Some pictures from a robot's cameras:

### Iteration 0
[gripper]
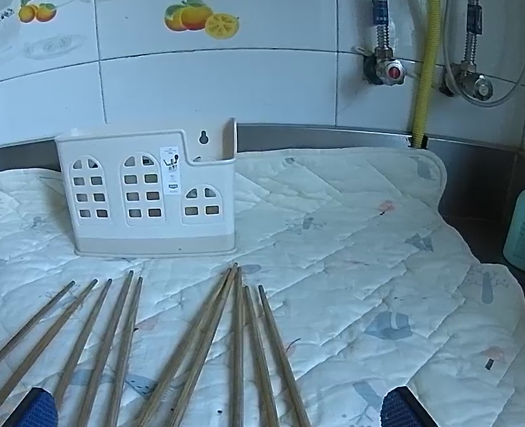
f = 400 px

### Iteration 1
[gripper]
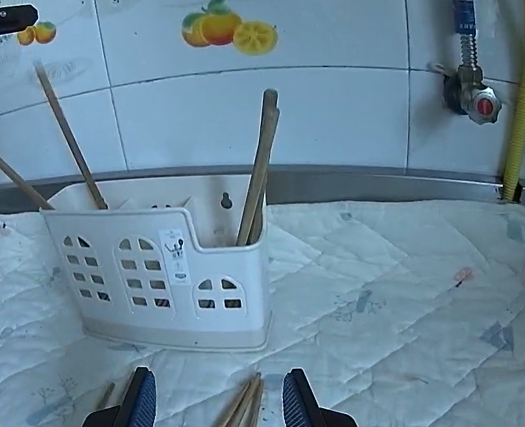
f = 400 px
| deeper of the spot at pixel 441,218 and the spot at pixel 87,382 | the spot at pixel 441,218 |
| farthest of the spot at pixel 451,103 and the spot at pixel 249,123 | the spot at pixel 249,123 |
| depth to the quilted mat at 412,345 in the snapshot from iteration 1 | 335 millimetres |
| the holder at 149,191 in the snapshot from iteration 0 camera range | 409 millimetres |
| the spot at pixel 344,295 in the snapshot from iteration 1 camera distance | 406 millimetres |
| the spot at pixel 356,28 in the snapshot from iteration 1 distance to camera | 369 millimetres |
